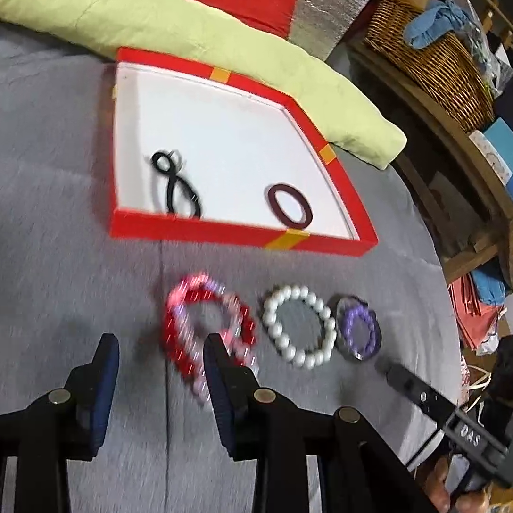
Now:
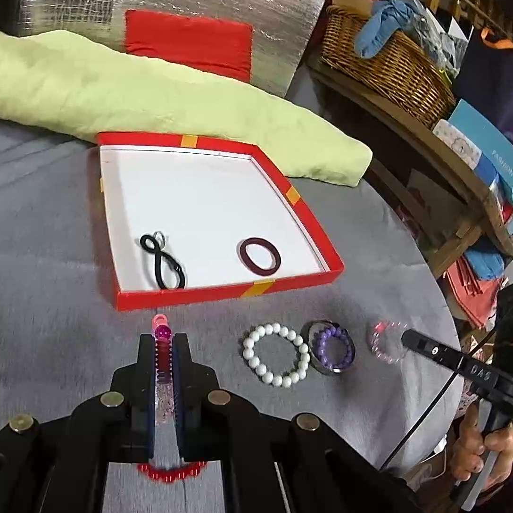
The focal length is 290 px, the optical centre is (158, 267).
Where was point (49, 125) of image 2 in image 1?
[64, 33]
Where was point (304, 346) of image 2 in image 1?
[331, 321]
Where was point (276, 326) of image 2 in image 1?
[303, 290]
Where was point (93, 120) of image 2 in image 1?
[116, 31]
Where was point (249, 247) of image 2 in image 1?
[278, 193]
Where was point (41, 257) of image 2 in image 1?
[26, 161]
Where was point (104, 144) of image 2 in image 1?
[124, 60]
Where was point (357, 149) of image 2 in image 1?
[393, 130]
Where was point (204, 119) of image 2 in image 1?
[240, 56]
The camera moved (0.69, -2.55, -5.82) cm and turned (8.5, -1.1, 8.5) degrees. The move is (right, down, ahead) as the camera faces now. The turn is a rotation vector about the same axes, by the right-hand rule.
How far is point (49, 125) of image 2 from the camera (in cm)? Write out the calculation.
In image 1: (64, 33)
Lens distortion: too large to triangulate
Depth ≈ 34.5 cm
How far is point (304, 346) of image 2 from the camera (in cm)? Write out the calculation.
In image 1: (331, 321)
Lens distortion: too large to triangulate
Depth ≈ 24.3 cm
